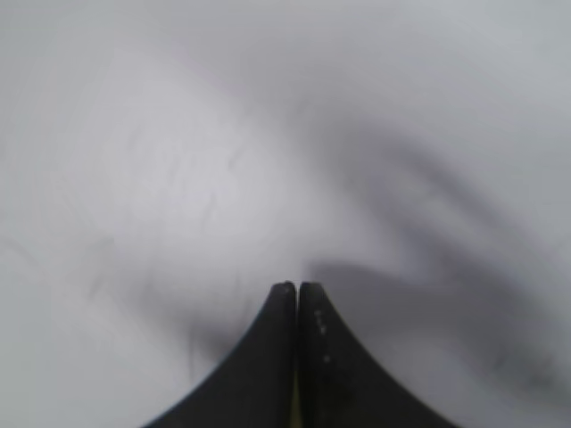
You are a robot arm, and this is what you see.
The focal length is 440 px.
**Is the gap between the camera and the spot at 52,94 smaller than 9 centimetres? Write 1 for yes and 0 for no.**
0

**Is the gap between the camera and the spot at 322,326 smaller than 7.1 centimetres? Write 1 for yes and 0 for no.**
0

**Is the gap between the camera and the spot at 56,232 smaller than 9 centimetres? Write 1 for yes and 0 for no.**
0

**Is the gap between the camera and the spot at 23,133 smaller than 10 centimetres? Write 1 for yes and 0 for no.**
0

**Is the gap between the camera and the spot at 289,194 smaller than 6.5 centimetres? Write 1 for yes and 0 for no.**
0

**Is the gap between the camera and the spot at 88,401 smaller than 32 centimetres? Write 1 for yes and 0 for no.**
1

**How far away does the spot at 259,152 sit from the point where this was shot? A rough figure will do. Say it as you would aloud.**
Fourteen centimetres

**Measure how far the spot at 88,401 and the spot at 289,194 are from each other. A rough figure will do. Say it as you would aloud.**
Ten centimetres

